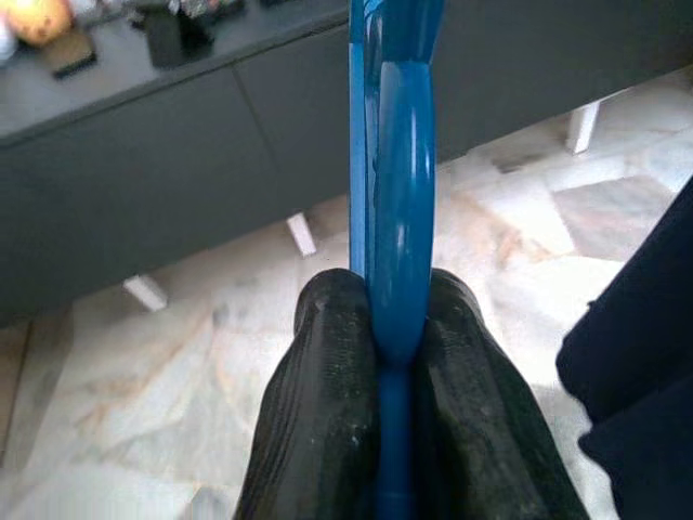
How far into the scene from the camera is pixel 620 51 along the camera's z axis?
856mm

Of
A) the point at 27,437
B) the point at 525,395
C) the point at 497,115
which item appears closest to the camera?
the point at 525,395

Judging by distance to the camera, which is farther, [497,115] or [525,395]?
[497,115]

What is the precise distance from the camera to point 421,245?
0.065 meters

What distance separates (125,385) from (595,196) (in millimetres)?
1182

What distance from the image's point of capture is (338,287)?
0.077m

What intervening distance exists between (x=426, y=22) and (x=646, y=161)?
124.7cm

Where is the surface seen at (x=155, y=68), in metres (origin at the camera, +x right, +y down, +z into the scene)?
(-0.290, -0.284, 0.645)

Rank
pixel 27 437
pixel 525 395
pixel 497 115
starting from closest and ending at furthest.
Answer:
pixel 525 395 → pixel 497 115 → pixel 27 437

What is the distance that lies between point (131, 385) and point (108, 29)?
2.414ft

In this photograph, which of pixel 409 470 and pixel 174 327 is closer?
pixel 409 470

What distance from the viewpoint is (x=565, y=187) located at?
1073 mm

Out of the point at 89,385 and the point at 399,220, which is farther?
the point at 89,385

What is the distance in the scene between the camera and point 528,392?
63 mm

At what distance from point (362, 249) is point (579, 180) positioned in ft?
3.724

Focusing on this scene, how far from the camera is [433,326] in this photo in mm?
70

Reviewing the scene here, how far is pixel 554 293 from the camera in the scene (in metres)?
0.906

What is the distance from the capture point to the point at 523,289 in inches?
36.49

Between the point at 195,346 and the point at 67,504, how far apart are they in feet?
1.226

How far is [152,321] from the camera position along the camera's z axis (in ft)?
3.591

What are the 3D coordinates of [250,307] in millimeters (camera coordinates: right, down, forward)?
(-240, 113, 1053)

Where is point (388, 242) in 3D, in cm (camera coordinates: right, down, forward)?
(0.6, -0.3, 6.6)

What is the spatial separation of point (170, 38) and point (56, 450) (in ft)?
2.840
